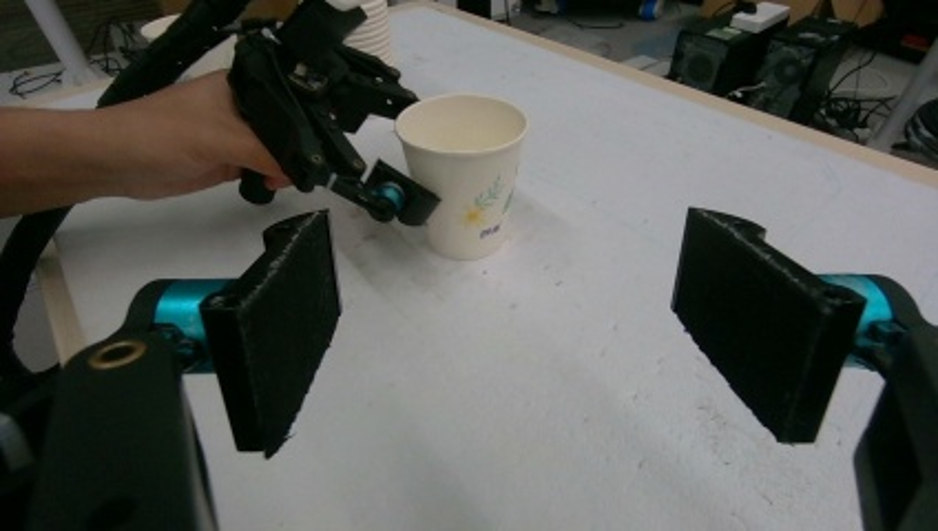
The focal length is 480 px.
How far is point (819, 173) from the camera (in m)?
0.363
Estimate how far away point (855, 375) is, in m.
0.235
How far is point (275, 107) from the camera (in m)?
0.236
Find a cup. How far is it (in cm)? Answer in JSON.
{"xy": [461, 129], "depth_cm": 29.4}
